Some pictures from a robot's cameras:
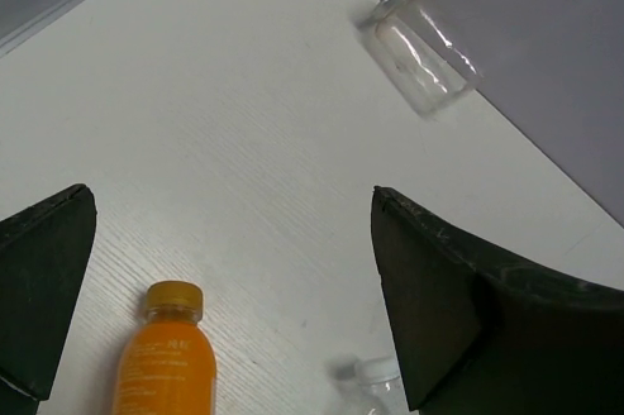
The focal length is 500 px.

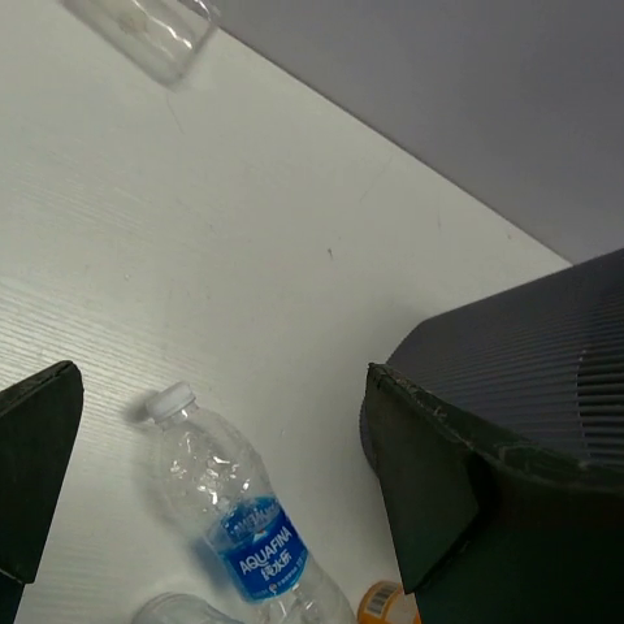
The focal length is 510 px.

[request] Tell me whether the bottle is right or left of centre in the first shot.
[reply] Left
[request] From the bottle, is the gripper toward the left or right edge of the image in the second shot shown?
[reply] Right
